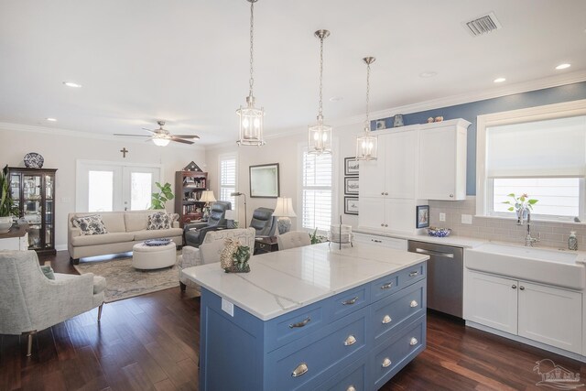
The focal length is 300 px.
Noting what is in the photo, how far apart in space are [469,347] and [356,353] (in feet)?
5.53

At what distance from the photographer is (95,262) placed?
5754 mm

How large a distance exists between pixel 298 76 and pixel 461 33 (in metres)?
1.59

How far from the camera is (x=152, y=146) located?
316 inches

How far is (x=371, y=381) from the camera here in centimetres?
208

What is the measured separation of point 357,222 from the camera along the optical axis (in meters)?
5.02

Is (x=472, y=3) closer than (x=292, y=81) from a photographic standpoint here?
Yes

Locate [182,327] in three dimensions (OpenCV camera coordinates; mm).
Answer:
(-1189, 1421, 3215)

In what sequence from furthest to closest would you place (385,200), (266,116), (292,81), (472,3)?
1. (266,116)
2. (385,200)
3. (292,81)
4. (472,3)

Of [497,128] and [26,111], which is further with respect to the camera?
[26,111]

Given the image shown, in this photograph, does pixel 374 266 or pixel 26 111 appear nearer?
pixel 374 266

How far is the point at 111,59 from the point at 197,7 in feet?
4.64

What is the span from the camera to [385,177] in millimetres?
4223

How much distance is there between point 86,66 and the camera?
10.1 ft

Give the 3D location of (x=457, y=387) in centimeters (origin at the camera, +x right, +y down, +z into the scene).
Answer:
(127, 149, 231)

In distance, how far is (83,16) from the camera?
218 centimetres

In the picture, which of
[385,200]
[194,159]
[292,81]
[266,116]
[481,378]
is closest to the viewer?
[481,378]

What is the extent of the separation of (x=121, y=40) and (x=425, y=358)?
3852 mm

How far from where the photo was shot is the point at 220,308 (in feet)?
5.79

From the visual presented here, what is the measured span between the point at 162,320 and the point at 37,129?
569cm

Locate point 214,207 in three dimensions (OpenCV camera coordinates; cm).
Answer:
(-195, 30, 743)

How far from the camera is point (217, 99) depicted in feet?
13.8

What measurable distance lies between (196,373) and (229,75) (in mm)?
2908
